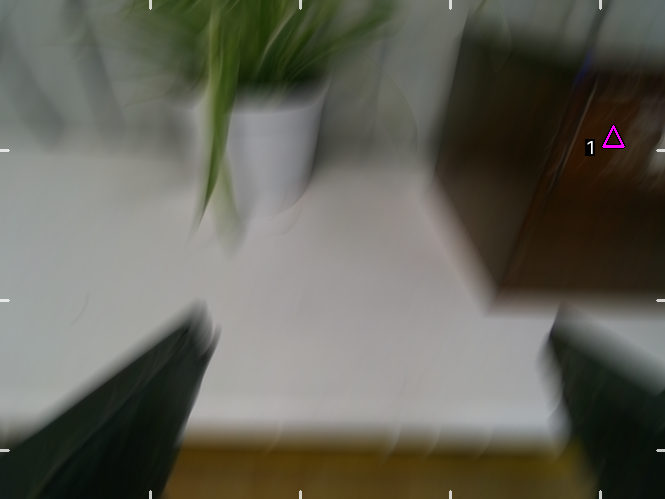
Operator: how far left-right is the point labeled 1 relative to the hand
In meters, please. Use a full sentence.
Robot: I need to move sideways to line up with the point labeled 1, and the move is 0.190m right.
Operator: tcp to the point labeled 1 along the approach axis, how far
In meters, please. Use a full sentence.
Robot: Moving straight along its axis, the tool tip reaches the level of the point labeled 1 after 0.215m.
